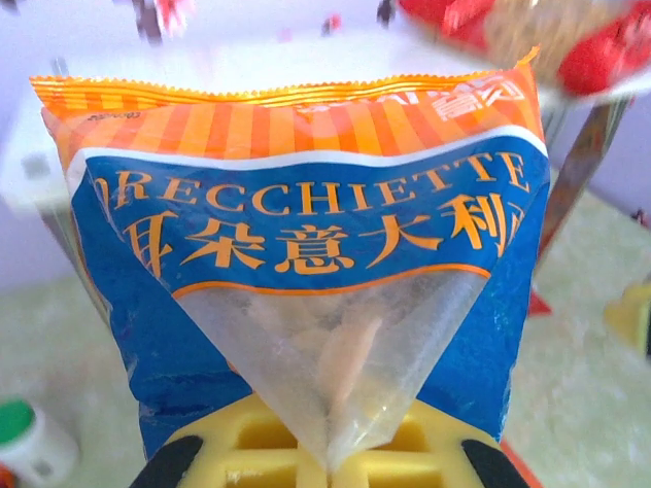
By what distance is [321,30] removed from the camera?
562mm

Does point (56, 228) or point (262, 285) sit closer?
point (262, 285)

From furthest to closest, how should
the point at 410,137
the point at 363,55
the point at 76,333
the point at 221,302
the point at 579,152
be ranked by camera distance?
the point at 76,333 > the point at 579,152 > the point at 363,55 > the point at 410,137 > the point at 221,302

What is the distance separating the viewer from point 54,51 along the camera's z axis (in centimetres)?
45.6

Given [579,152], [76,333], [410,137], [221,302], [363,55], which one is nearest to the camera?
[221,302]

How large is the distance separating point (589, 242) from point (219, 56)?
67.0 cm

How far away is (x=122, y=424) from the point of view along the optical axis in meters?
0.465

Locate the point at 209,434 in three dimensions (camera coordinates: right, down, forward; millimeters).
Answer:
(-18, 30, 62)

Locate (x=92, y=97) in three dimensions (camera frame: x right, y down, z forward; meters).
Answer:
(-0.078, -0.049, 0.134)

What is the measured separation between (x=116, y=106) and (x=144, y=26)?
0.427 meters

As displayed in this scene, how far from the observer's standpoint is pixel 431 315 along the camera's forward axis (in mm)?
77

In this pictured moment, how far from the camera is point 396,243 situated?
89mm

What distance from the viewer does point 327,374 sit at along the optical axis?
6.8 centimetres

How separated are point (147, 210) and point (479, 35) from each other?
347 millimetres

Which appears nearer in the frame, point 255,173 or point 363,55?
point 255,173

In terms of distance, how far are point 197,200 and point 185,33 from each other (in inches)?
19.32

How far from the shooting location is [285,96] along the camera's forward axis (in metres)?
0.148

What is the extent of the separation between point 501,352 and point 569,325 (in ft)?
1.800

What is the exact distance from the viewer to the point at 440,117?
4.96 inches

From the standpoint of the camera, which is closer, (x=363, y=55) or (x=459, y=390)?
(x=459, y=390)

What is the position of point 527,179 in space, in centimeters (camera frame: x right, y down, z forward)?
(5.3, -1.7, 10.6)

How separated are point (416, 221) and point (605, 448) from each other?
1.689 feet

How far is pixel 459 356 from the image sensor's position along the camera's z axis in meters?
0.107
